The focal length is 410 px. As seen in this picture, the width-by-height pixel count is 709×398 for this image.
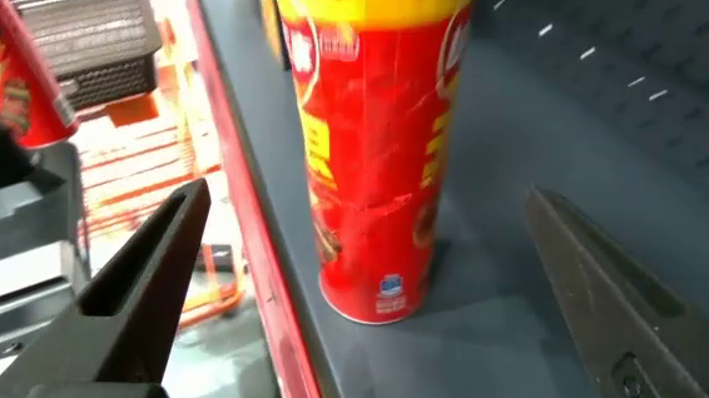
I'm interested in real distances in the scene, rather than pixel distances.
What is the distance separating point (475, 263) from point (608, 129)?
0.184 metres

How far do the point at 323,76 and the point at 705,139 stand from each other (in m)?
0.298

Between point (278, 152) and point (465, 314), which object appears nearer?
point (465, 314)

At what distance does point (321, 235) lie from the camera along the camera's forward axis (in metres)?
0.207

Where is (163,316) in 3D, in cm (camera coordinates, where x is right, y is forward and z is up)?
(-4.3, 9.0, -2.6)

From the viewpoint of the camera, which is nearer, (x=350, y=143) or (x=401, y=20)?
(x=401, y=20)

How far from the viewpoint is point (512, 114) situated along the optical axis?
0.371 m

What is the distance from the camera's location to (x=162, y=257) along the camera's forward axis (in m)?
0.089

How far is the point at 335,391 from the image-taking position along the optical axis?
21.8 centimetres

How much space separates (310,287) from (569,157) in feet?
0.756

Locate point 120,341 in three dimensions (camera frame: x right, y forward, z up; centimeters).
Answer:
(-4.2, 7.1, -2.6)

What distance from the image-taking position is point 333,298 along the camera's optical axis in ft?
0.788

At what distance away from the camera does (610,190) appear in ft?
1.005

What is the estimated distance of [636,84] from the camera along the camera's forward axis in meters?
0.320

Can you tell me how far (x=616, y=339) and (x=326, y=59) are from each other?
0.110 meters

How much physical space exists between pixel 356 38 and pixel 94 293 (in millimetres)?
98

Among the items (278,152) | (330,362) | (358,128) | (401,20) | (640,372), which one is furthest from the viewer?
(278,152)

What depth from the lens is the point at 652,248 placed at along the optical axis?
0.273m

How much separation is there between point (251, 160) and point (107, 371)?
28.5 cm

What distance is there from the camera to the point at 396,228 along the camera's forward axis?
0.611 ft

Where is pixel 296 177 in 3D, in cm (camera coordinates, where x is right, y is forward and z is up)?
(-4.7, 32.7, 1.7)

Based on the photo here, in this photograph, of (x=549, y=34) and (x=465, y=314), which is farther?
(x=549, y=34)

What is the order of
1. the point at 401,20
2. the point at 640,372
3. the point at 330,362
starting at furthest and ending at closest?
the point at 330,362 > the point at 401,20 > the point at 640,372
